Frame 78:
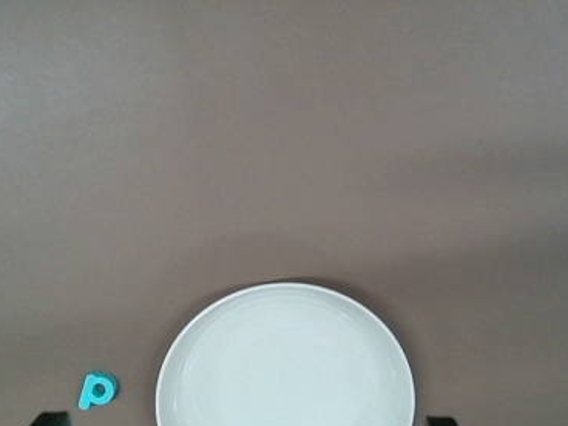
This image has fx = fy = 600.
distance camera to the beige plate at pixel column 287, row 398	47.6 centimeters
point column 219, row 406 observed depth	47.6 centimeters
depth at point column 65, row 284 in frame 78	46.5 centimeters
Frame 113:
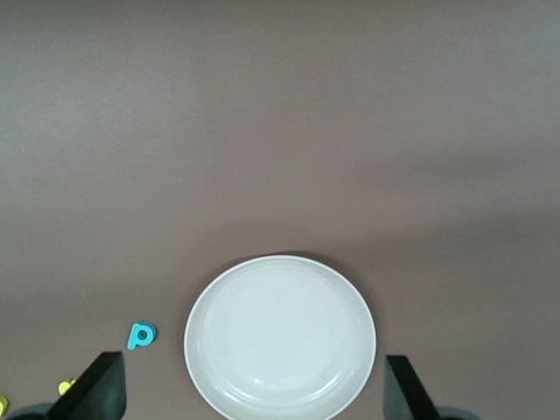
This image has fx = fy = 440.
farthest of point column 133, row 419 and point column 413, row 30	point column 133, row 419
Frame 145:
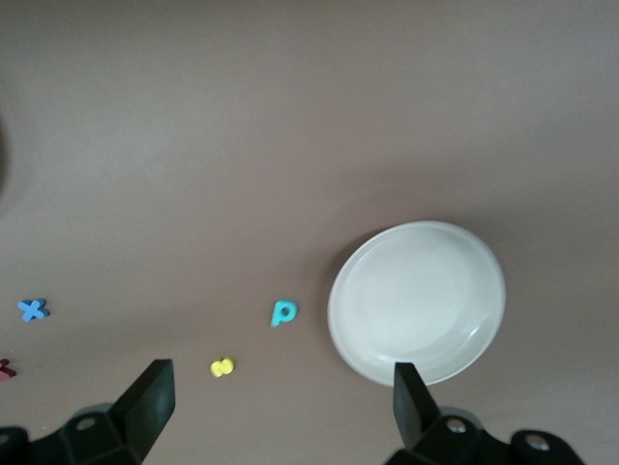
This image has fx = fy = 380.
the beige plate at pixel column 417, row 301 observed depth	43.6 centimeters
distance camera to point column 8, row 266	41.5 centimeters
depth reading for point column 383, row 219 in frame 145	41.7 centimeters
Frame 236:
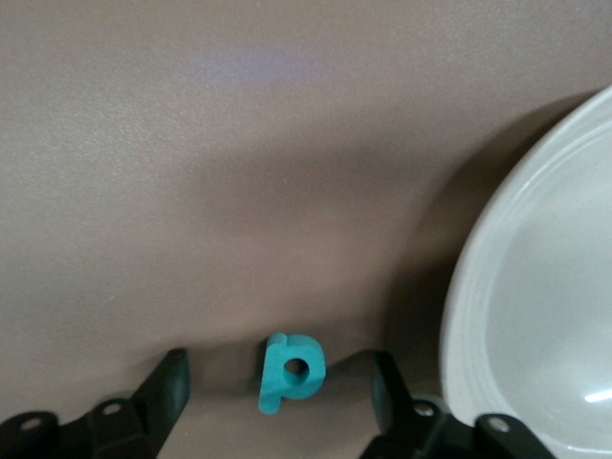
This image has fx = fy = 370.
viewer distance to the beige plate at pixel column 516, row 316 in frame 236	14.5 centimeters
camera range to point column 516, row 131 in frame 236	13.7 centimeters
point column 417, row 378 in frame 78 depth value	47.7 centimeters
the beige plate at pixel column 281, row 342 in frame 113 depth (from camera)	47.7 centimeters
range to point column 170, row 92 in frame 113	43.3 centimeters
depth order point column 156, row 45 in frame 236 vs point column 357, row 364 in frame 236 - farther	point column 357, row 364 in frame 236
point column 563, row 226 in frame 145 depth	42.6 centimeters
